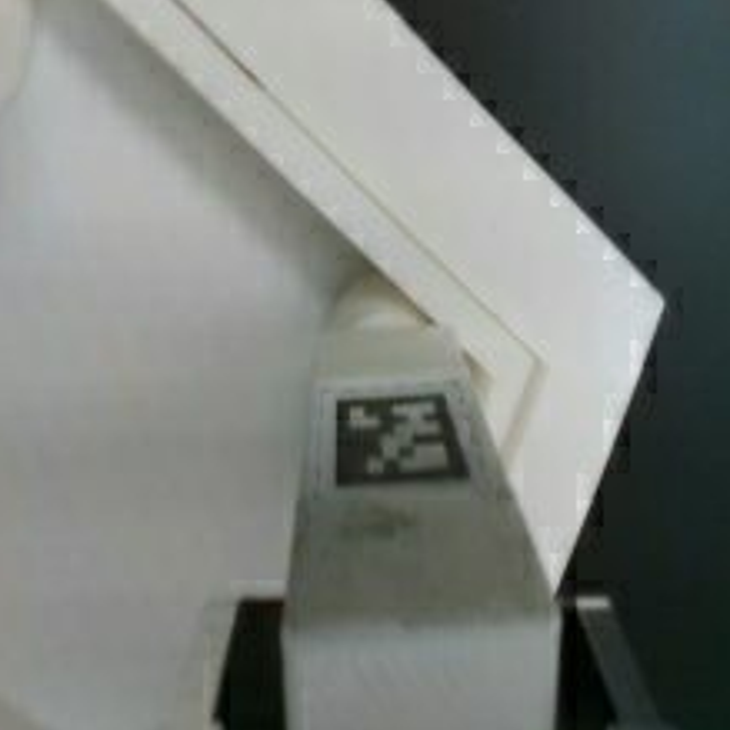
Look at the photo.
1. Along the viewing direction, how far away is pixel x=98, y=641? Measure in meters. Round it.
Approximately 0.16 meters
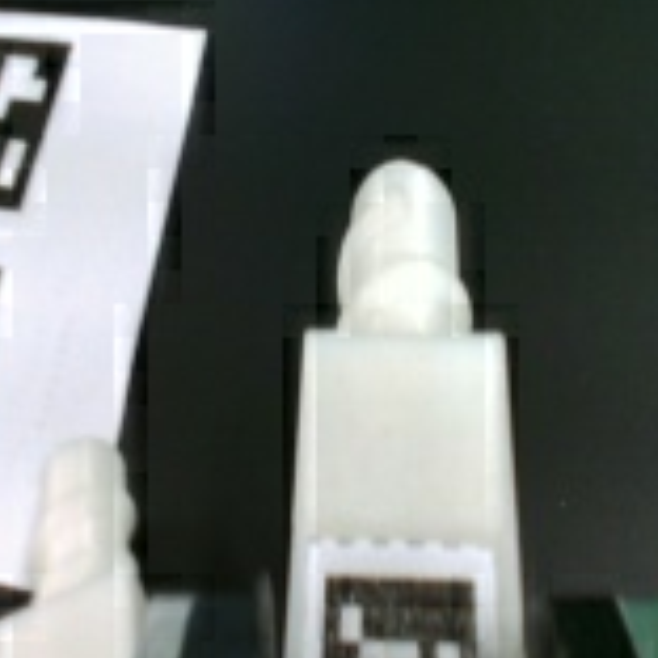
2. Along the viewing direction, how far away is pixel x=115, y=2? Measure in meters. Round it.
Approximately 0.27 meters
